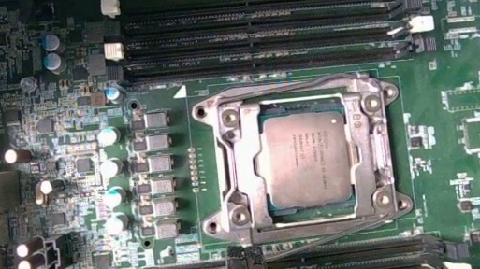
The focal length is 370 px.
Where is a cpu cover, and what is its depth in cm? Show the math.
Position in the image: (373, 137)
Edges: (217, 169), (389, 149)
Size in the image = sqrt((389 - 217)**2 + (169 - 149)**2) = 173 px
Real size ~ 8.4 cm
Distance = focal length * real size / size in the image = 370 * 8.4 / 173 = 18.0 cm
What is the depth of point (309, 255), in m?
0.175
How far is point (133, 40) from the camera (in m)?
0.178
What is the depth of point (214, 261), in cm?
17.5
